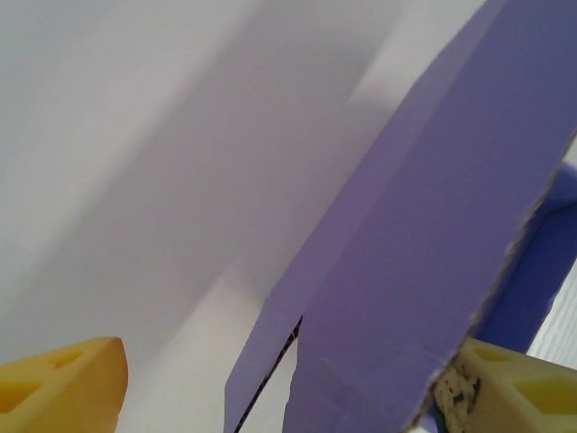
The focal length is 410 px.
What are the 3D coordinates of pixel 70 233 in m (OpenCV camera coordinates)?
(-0.125, 0.010, 0.227)

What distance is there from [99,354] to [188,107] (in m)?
0.193

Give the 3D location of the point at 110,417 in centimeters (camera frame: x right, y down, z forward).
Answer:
(-3.8, 4.3, 8.7)

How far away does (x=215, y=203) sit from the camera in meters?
0.236

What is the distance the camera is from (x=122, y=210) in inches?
9.11

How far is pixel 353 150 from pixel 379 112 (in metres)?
0.031

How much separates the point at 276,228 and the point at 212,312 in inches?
2.31

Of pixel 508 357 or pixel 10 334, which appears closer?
pixel 508 357

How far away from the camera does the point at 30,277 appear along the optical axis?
220mm

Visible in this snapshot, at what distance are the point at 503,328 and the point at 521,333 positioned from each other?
0.035 ft

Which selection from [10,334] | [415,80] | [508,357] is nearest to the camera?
[508,357]

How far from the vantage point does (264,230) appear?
0.770 ft

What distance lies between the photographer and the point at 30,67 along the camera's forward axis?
0.809ft

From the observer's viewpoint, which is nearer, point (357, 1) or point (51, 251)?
point (51, 251)

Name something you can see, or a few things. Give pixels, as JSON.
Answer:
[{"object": "raised purple panel", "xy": [442, 196]}]

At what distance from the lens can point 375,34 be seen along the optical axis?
267 mm

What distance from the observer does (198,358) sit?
21.8 cm

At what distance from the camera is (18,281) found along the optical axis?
219 mm
